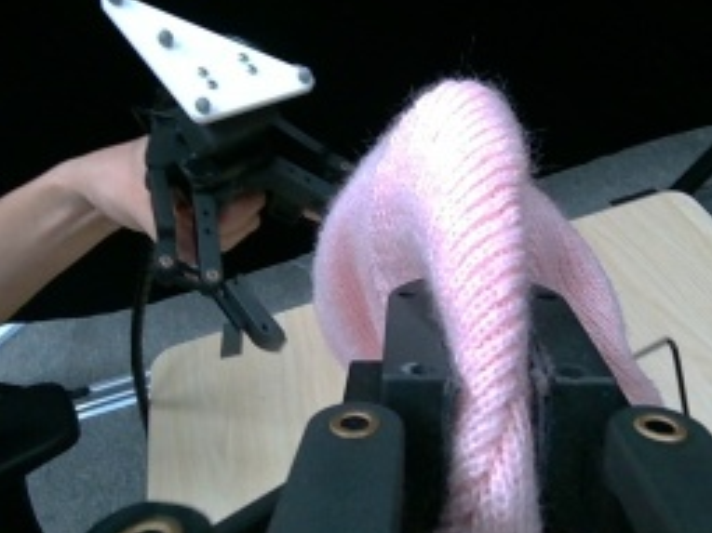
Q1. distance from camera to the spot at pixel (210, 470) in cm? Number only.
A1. 52.2

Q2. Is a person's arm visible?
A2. Yes, a person's arm is visible on the left.

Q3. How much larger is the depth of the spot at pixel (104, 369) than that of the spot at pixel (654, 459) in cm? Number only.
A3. 144.2

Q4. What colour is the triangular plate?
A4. White

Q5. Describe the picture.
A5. A black gripper holds a piece of pink knitted fabric over a light wooden table, while a person's hand holds another black gripper device with a white plate on the left.

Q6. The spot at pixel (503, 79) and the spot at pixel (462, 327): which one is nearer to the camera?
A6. spot at pixel (462, 327)

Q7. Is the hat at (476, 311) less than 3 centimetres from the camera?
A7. No.

